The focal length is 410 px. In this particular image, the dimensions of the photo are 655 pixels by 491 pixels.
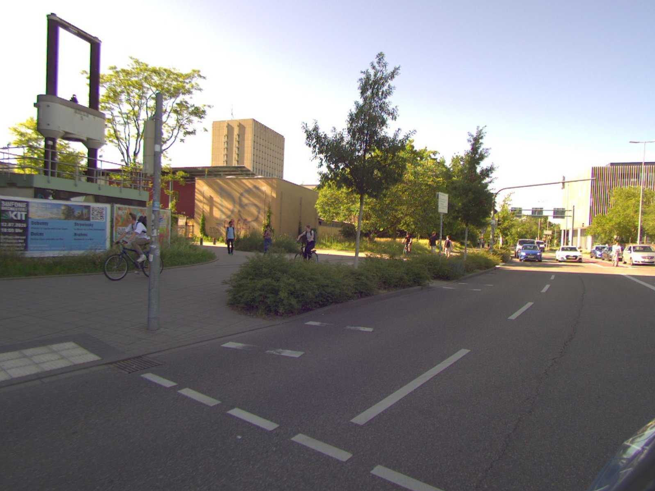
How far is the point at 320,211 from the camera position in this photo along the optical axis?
30.9 metres

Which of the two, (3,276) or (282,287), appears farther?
(3,276)

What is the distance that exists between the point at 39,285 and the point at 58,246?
183 inches

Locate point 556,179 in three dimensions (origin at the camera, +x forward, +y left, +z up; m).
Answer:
(27.84, -15.23, 4.24)

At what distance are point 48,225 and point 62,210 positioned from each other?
611mm

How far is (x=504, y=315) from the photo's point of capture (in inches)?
336

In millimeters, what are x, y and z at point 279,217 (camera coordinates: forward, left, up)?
(35852, 4253, 2352)

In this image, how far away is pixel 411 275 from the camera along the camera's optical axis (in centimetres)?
1240

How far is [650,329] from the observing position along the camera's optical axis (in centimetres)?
750

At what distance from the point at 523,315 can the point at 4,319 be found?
925 centimetres

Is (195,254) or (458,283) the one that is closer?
(458,283)

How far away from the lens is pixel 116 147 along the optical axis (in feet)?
138

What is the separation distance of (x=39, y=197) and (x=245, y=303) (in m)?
9.56

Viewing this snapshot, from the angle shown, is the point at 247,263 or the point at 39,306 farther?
the point at 247,263

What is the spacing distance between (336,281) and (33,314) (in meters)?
5.45

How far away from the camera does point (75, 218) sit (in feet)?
42.7

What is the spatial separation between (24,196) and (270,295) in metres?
10.7

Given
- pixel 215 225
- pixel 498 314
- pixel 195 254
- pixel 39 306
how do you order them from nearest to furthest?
pixel 39 306 < pixel 498 314 < pixel 195 254 < pixel 215 225

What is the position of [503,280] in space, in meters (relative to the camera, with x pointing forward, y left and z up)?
(16.81, -7.10, -1.34)

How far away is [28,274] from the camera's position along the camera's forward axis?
381 inches

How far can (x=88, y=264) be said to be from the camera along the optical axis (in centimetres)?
1112

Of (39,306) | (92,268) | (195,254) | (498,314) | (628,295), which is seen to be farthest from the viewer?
(195,254)

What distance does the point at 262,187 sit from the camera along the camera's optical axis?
35.5 m
